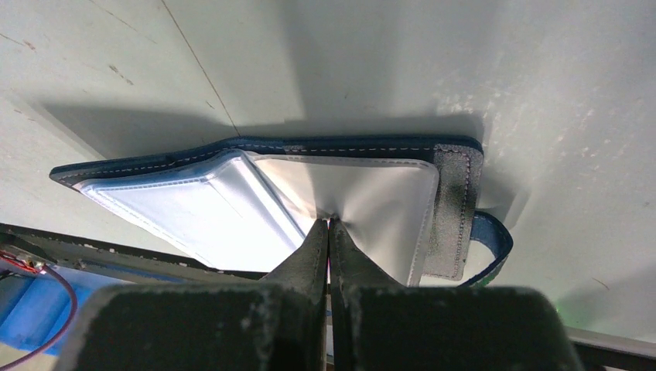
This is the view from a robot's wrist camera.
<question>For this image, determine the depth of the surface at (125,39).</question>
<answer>About 8.6 centimetres.</answer>
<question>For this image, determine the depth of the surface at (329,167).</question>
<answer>About 11.0 centimetres.</answer>
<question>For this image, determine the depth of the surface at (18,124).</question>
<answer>About 13.9 centimetres.</answer>
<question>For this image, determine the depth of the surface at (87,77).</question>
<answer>About 10.2 centimetres.</answer>
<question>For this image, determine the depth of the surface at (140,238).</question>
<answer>About 25.1 centimetres.</answer>
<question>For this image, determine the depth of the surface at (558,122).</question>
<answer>About 7.9 centimetres.</answer>
